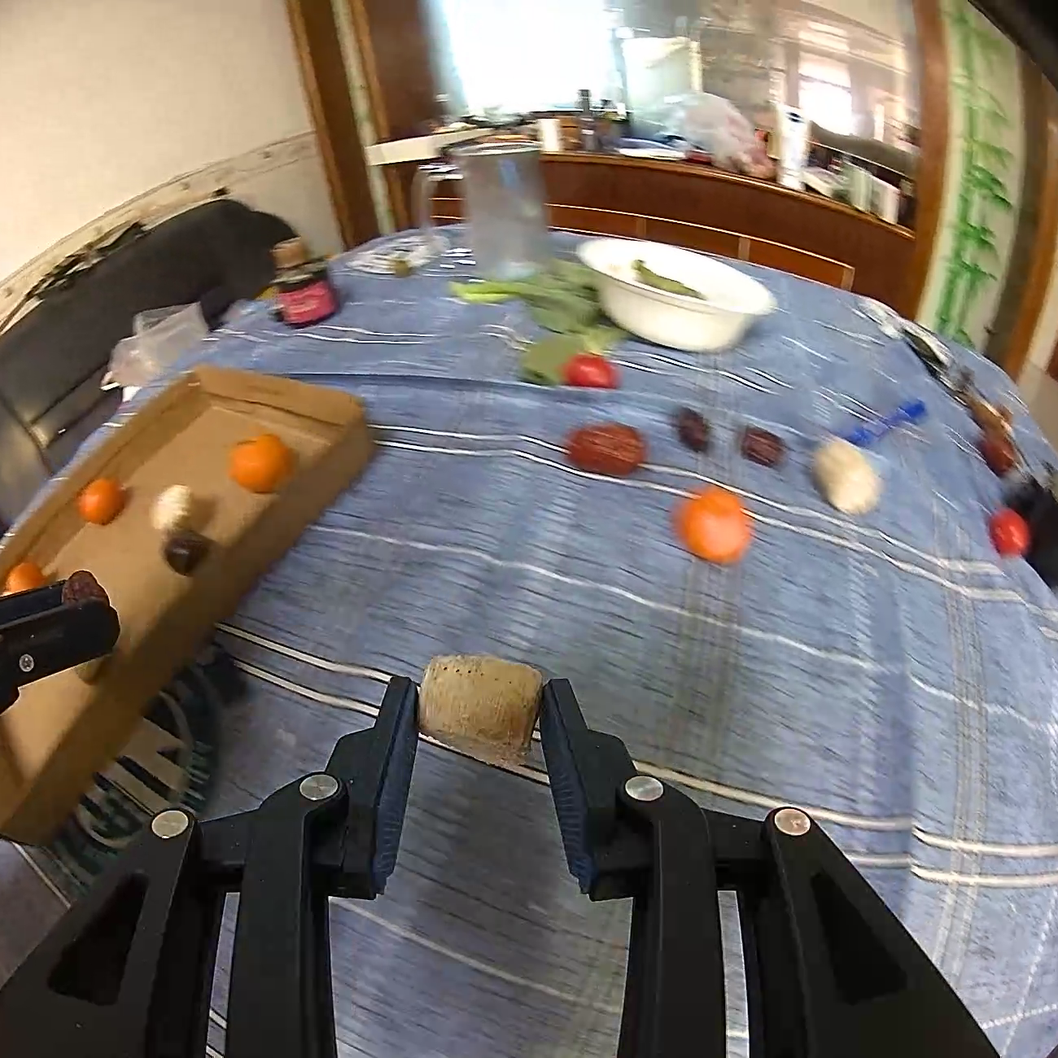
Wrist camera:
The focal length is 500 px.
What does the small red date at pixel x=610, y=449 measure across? 27 millimeters.
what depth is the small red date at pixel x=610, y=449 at 243 millimeters.
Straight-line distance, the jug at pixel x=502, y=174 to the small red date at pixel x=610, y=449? 287 millimeters.
